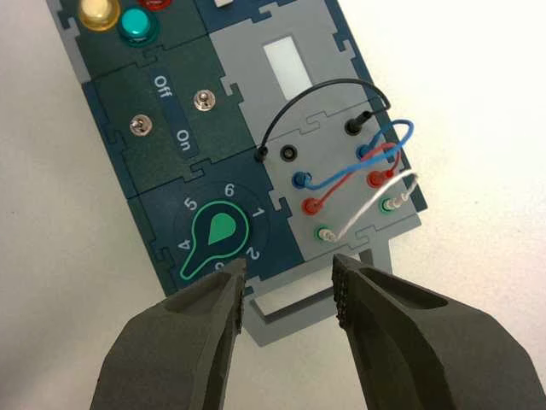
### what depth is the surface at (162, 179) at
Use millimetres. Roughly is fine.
282 mm

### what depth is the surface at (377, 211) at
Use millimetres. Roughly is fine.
290 mm

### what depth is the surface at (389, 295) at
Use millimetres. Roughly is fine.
95 mm

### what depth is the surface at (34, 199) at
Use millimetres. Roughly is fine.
360 mm

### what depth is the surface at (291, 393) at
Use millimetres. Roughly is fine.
364 mm

